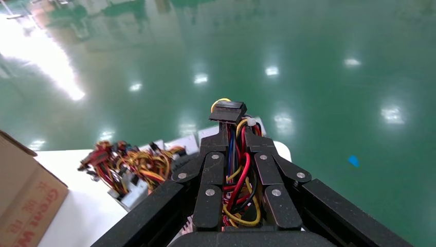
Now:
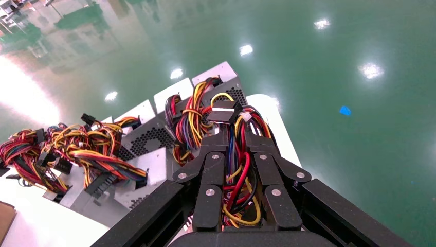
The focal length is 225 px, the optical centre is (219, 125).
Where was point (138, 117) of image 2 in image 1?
[184, 147]
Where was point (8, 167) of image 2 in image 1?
[90, 166]
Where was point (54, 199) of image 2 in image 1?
[117, 197]
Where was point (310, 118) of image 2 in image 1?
[319, 153]
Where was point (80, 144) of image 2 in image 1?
[149, 166]
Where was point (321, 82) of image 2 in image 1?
[337, 121]
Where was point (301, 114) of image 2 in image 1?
[312, 147]
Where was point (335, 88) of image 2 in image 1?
[348, 130]
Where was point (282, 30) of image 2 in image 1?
[310, 61]
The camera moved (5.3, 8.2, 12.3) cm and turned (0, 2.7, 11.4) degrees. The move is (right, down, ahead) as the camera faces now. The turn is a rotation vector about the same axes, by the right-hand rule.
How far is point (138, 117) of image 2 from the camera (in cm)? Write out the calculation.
Same point in image 1: (184, 147)
Lens distortion: small
Without the rotation = (184, 147) rotated by (0, -2.7, -11.4) degrees = (178, 155)
Parallax in x = 178 - 138 = 40 px
Pixels from centre = 178 - 219 = -41 px
Depth = (focal length * move right - pixels from centre * move ahead) / parallax = (225 * 5.3 - (-41) * 12.3) / 40 = (1192.5 - (-504.3)) / 40 = 1696.8 / 40 = 42.4 cm
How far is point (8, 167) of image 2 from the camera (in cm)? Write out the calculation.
Same point in image 1: (90, 166)
Lens distortion: small
Without the rotation = (90, 166) rotated by (0, -2.7, -11.4) degrees = (87, 194)
Parallax in x = 87 - 8 = 79 px
Pixels from centre = 87 - 219 = -132 px
Depth = (focal length * move right - pixels from centre * move ahead) / parallax = (225 * 5.3 - (-132) * 12.3) / 79 = (1192.5 - (-1623.6)) / 79 = 2816.1 / 79 = 35.6 cm
